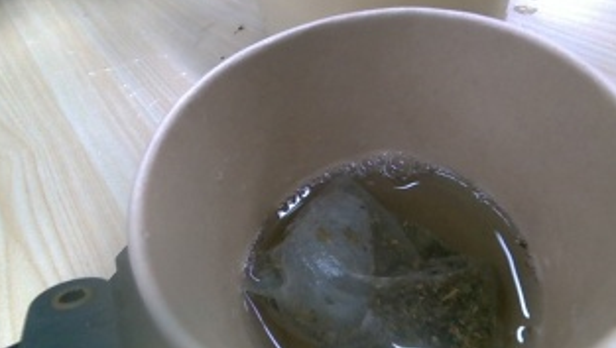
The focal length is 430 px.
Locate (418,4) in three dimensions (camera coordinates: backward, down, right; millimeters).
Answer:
(-175, -70, 46)

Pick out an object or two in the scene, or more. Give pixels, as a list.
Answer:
- paper cup (408, 207)

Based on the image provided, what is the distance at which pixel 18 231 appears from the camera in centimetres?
17.2

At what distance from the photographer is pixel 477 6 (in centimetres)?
18.6

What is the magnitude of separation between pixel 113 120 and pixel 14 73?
9.5 cm

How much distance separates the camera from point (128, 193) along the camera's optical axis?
0.176 meters

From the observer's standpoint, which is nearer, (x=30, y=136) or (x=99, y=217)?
(x=99, y=217)

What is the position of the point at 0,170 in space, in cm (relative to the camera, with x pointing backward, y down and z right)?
(-19.9, -0.2, -13.8)

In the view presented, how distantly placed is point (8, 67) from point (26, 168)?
0.103 m

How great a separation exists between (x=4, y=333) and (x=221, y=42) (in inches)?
6.68

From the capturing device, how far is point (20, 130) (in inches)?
8.55

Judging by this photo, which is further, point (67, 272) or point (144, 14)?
point (144, 14)

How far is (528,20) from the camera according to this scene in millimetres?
217

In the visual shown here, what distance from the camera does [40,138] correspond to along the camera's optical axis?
0.691 ft

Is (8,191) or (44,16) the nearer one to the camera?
(8,191)

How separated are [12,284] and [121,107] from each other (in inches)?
3.78

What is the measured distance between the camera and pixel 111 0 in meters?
0.306

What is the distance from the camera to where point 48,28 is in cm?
29.0
